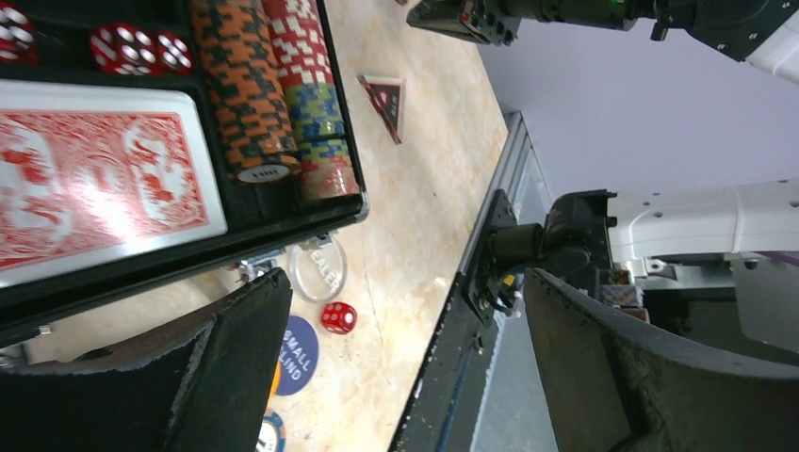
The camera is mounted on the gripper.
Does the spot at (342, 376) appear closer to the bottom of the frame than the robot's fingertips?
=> Yes.
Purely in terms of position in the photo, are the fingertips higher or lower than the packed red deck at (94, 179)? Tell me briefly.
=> The fingertips are lower in the photo.
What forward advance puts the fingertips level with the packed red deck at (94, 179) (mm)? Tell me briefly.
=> I'd say 31 mm.
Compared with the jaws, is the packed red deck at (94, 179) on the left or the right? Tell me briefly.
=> Confirmed: left.
